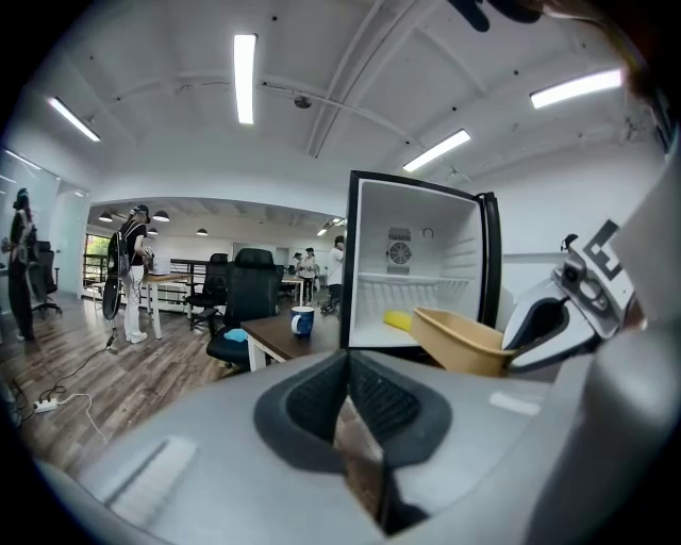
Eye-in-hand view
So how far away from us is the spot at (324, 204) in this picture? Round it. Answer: Estimated at 129 inches.
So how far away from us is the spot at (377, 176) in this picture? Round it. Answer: Estimated at 15 inches.
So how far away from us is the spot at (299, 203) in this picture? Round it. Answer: Estimated at 121 inches.
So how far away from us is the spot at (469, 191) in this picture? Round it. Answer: Estimated at 111 inches.
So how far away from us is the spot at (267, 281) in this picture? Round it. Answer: Estimated at 53 inches.
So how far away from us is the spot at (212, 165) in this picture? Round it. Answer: Estimated at 87 inches.
